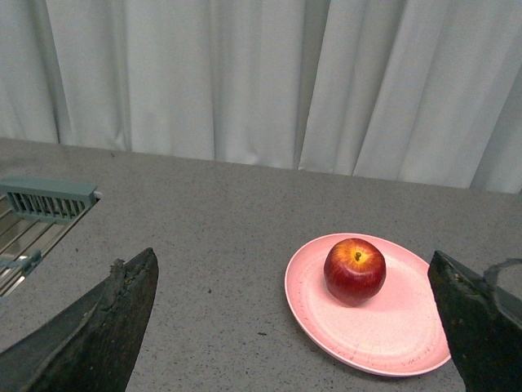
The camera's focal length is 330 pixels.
### Please provide the x, y, z coordinates, in metres, of the apple in a frame centered at the closed fingertips of the gripper and aligned with the camera (x right, y up, z backward).
(0.107, -0.060, -0.306)

